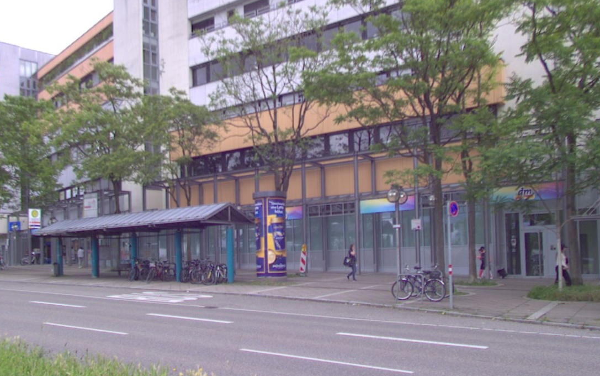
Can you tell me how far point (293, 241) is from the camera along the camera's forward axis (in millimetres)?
34919

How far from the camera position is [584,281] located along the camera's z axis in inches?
858

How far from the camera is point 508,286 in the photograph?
2303cm

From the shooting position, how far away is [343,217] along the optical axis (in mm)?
33155

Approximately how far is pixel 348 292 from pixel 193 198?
828 inches

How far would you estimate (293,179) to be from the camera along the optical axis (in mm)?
35168

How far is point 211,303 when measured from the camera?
18997mm

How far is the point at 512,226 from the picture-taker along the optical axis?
30.4 m

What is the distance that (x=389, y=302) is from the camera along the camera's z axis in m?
17.7

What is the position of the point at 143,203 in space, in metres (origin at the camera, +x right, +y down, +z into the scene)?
(-12.45, 1.17, 43.25)

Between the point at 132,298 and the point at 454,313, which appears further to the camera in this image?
the point at 132,298

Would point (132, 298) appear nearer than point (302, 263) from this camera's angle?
Yes

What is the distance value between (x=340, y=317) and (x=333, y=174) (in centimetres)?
1911

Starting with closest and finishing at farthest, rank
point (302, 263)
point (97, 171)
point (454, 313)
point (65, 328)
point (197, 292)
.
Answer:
point (65, 328), point (454, 313), point (197, 292), point (302, 263), point (97, 171)

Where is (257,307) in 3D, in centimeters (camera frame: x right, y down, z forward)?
(-138, 378, 1766)

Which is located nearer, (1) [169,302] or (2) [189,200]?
(1) [169,302]

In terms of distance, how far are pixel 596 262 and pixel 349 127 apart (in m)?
14.7

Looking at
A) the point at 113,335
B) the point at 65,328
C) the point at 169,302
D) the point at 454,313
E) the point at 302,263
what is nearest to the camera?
the point at 113,335

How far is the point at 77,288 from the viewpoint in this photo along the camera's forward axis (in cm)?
2643

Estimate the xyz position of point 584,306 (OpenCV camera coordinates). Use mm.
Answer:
(8124, 3301, 15961)

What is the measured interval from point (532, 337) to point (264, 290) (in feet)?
42.5

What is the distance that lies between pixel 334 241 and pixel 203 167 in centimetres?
1197

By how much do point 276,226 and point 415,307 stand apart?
10245mm
